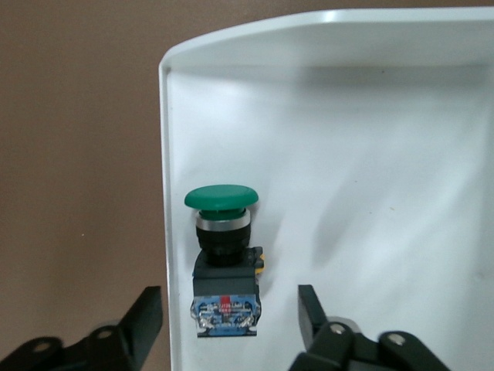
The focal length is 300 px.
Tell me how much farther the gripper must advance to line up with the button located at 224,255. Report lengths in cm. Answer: 4.7 cm.
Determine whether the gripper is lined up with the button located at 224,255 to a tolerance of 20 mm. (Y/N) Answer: Y.
